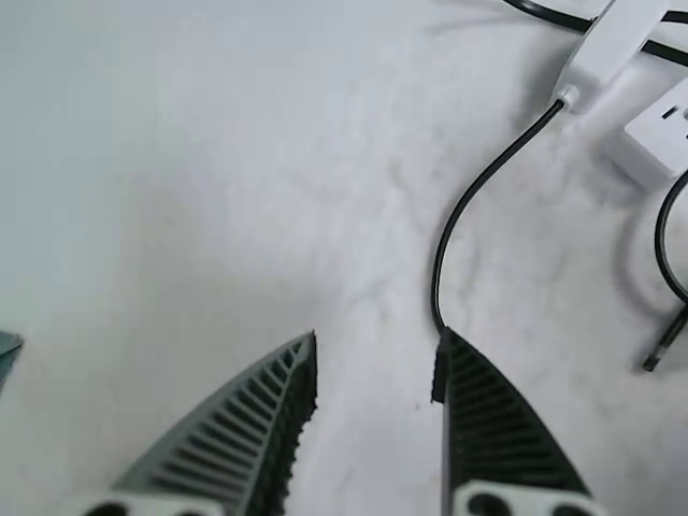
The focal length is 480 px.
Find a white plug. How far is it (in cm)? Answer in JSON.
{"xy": [619, 32], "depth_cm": 19.5}
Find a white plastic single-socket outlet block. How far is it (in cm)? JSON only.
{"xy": [650, 147], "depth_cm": 18.7}
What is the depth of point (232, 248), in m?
0.223
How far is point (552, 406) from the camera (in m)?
0.183
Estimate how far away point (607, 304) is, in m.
0.191
